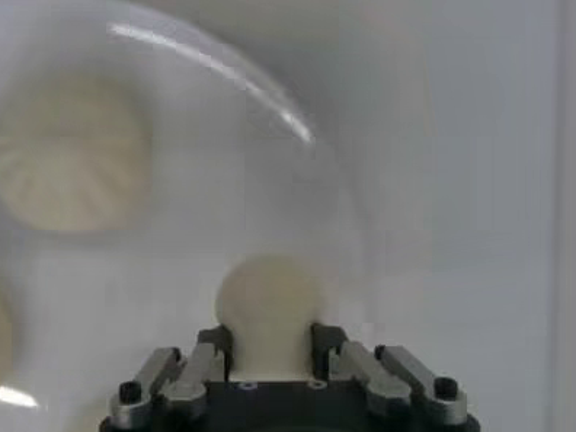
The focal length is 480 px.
<question>What is the distance between the camera and pixel 31,280?
A) 16.5 centimetres
B) 24.4 centimetres</question>
<answer>B</answer>
<question>Between pixel 157,73 and pixel 408,88, what's closest to the camera?
A) pixel 408,88
B) pixel 157,73</question>
<answer>B</answer>
<question>What's the range from the camera to pixel 5,136?
A) 33.4 centimetres
B) 23.4 centimetres
C) 16.4 centimetres</question>
<answer>B</answer>
<question>what is distance of pixel 560,178 to the camera
A) 151.1 centimetres
B) 313.5 centimetres
C) 35.1 centimetres
D) 72.9 centimetres</question>
<answer>C</answer>
<question>Distance of pixel 451,15 from the lens?
A) 146.3 centimetres
B) 68.9 centimetres
C) 310.8 centimetres
D) 32.4 centimetres</question>
<answer>D</answer>
